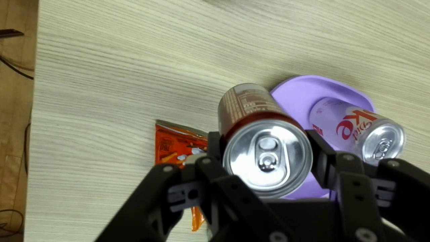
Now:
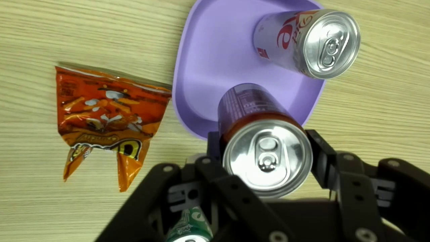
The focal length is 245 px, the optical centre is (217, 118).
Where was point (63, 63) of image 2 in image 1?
[160, 121]
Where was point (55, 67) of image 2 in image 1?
[155, 124]
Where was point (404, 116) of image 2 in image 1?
hidden
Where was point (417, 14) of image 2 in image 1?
out of view
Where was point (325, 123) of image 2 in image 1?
hidden
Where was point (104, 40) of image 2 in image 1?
[195, 106]
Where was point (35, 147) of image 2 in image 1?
[121, 182]
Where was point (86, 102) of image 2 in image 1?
[178, 157]
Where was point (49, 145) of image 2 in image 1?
[132, 181]
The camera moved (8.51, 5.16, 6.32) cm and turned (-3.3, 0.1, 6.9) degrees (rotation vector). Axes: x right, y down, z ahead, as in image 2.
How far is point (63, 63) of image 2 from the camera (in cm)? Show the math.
Match in image 1: (160, 121)
Lens distortion: small
Corrected for the turn = (160, 121) rotated by (3.3, -0.1, -6.9) degrees = (159, 114)
Disparity in x = 159 - 63 = 96 px
Pixels from centre = 159 - 217 = -58 px
Depth = (focal length * move right - pixels from centre * move ahead) / disparity = (245 * 8.51 - (-58) * 6.32) / 96 = (2084.95 - (-366.56)) / 96 = 2451.51 / 96 = 25.5 cm
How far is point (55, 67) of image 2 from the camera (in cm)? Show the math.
Match in image 1: (155, 124)
Lens distortion: small
Corrected for the turn = (155, 124) rotated by (3.3, -0.1, -6.9) degrees = (155, 117)
Disparity in x = 155 - 55 = 100 px
Pixels from centre = 155 - 217 = -62 px
Depth = (focal length * move right - pixels from centre * move ahead) / disparity = (245 * 8.51 - (-62) * 6.32) / 100 = (2084.95 - (-391.84)) / 100 = 2476.79 / 100 = 24.8 cm
